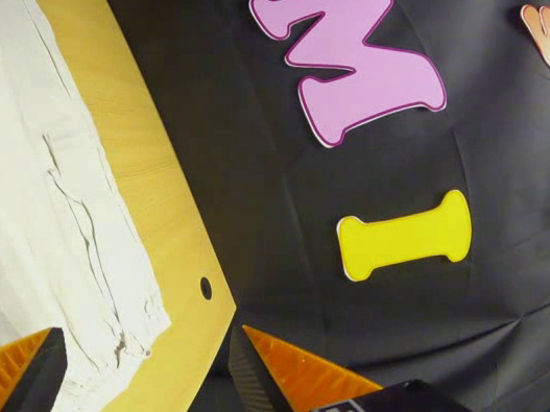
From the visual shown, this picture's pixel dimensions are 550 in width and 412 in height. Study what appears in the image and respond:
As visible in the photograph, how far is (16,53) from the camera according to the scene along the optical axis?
0.978ft

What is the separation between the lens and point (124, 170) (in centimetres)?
50.1

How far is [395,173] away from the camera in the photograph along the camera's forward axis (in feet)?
2.10

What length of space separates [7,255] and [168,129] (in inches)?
23.08

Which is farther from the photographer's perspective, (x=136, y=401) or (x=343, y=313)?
(x=343, y=313)

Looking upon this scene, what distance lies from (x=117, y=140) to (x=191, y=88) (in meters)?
0.28

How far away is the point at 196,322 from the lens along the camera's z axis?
1.940 ft

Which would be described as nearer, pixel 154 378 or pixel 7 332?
pixel 7 332

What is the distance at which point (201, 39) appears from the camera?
66.3 centimetres

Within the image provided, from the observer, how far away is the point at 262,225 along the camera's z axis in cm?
74.6

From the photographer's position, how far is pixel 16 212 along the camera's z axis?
0.24 meters

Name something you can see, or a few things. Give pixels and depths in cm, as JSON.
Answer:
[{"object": "trousers", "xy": [1, 147], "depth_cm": 24.3}]

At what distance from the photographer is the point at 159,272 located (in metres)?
0.51

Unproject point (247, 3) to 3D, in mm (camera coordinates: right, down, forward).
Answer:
(-16, -497, 616)

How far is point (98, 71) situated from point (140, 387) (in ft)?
2.03

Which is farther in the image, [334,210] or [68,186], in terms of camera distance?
[334,210]

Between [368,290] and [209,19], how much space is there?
0.77m

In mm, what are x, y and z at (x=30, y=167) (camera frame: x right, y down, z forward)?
(-254, -46, 281)
